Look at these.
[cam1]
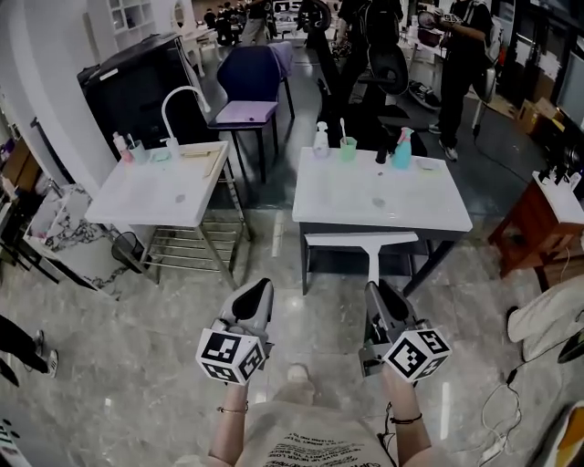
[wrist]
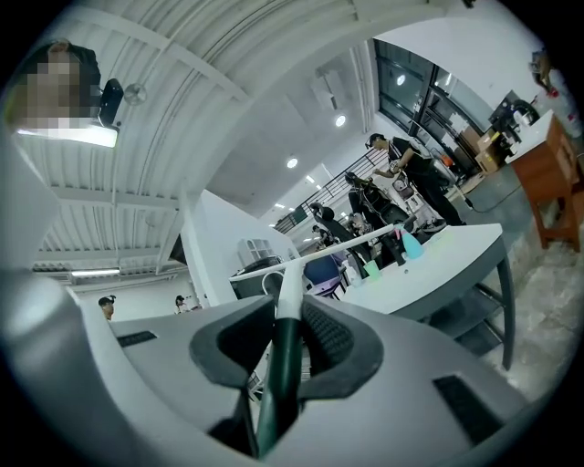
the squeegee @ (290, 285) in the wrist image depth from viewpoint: 0.4 feet
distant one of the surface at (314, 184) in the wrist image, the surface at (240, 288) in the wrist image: the surface at (314, 184) in the wrist image
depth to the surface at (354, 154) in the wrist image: 18.1 feet
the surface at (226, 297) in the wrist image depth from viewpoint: 4.3 feet
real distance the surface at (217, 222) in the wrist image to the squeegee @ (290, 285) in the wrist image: 11.0 feet
